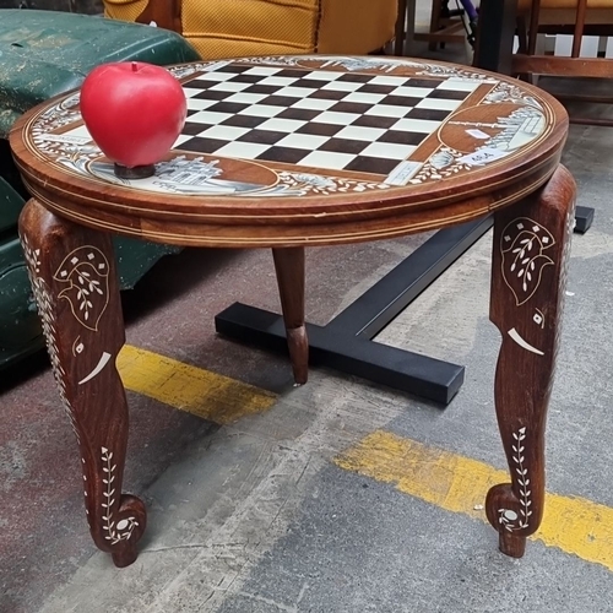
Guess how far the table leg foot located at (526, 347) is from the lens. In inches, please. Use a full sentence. The table leg foot located at (526, 347) is at a depth of 50.8 inches.
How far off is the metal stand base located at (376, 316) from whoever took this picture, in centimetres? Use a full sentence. The camera is separated from the metal stand base located at (376, 316) by 190.1 centimetres.
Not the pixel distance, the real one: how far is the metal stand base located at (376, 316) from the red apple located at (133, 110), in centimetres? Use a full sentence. The Euclidean distance from the metal stand base located at (376, 316) to the red apple located at (133, 110) measures 86.8 centimetres.
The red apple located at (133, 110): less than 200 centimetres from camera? Yes.
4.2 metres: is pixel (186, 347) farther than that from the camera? No.
